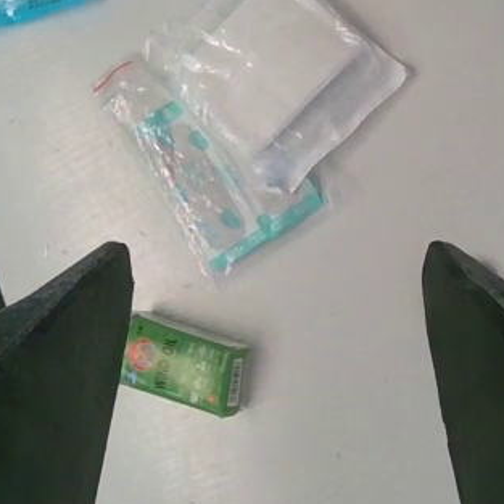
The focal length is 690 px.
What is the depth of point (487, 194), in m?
0.33
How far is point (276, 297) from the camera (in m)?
0.34
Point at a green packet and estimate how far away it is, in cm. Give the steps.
Pixel: (181, 363)
Opposite edges: (173, 399), (196, 329)
Apparent size = sqrt((196 - 173)^2 + (399 - 329)^2) = 74 px
Actual size ≈ 3.5 cm
Depth = focal length * actual size / apparent size = 690 * 3.5 / 74 = 32.6 cm
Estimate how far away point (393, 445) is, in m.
0.32
